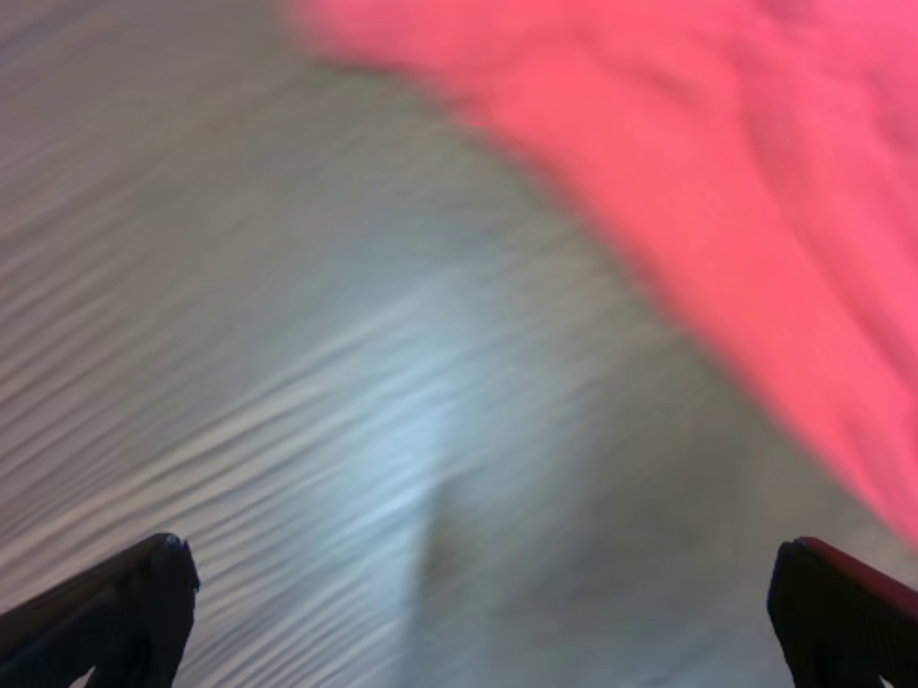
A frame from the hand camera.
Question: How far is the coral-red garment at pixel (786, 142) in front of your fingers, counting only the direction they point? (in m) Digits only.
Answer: 0.195

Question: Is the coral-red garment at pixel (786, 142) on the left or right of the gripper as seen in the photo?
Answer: right

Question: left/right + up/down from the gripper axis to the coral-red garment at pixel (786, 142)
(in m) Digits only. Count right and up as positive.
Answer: [0.124, 0.040]

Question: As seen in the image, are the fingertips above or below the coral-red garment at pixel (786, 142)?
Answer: below

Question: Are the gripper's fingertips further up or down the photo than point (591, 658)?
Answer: up

